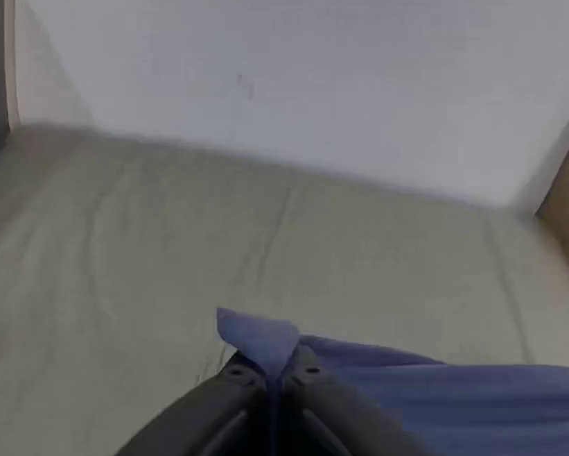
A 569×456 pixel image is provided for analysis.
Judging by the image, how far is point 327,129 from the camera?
0.92 metres

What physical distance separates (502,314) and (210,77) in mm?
786

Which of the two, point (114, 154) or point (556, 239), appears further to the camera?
point (556, 239)

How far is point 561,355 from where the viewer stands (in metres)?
0.60

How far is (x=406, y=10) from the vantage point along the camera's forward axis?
2.456ft

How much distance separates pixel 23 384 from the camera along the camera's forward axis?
0.37m

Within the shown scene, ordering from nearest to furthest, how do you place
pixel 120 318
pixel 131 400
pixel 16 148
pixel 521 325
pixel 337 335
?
pixel 131 400 → pixel 120 318 → pixel 337 335 → pixel 521 325 → pixel 16 148

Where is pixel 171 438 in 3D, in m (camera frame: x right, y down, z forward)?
(-0.022, 0.043, 0.070)

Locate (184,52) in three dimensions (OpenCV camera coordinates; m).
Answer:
(-0.223, -0.388, 0.799)

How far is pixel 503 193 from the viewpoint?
40.68 inches

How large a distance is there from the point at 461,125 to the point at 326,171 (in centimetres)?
36.7

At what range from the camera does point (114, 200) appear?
688 mm

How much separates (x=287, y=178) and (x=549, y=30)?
76.4cm

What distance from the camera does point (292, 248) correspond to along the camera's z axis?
2.275ft

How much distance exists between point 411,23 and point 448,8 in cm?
9.6

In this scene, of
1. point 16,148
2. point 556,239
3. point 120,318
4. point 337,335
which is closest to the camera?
point 120,318

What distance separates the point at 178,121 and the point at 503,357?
2.757 ft

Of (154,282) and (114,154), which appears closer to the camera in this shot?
(154,282)

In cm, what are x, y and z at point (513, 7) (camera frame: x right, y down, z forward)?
(54.8, -50.2, 73.0)

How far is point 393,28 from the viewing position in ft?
2.54

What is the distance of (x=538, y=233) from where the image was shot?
0.97 m

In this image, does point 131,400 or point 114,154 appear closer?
point 131,400

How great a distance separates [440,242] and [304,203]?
310mm
